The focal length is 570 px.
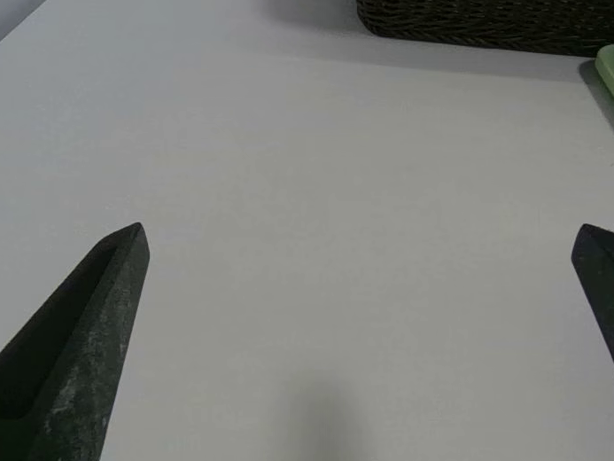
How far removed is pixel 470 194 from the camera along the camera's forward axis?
0.306 m

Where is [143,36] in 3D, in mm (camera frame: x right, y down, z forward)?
(-120, -142, 426)

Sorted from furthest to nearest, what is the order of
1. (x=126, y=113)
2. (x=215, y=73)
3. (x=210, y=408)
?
1. (x=215, y=73)
2. (x=126, y=113)
3. (x=210, y=408)

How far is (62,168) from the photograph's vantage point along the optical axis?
0.301 metres

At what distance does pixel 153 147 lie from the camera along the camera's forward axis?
1.053 ft

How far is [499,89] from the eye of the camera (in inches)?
15.61

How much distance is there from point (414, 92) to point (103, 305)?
0.328 meters

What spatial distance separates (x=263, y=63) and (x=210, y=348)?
0.245 meters

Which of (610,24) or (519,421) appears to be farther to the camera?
(610,24)

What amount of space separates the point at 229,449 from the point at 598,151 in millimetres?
283

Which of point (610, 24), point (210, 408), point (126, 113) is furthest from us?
point (610, 24)

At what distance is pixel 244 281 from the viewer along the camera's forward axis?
24.9 centimetres

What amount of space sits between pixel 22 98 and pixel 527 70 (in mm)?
344

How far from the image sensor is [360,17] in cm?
47.5

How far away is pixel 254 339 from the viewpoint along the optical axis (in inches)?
8.91

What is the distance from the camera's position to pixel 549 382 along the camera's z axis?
21.8cm

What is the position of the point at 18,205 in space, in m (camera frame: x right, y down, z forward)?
(-0.140, -0.012, 0.278)

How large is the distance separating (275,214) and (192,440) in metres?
0.123

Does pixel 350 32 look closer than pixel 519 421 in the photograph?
No

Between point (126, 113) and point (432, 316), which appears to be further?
point (126, 113)

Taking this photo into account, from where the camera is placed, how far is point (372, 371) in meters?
0.218

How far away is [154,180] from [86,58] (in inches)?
5.92

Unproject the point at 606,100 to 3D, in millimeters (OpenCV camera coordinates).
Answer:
(206, -89, 395)
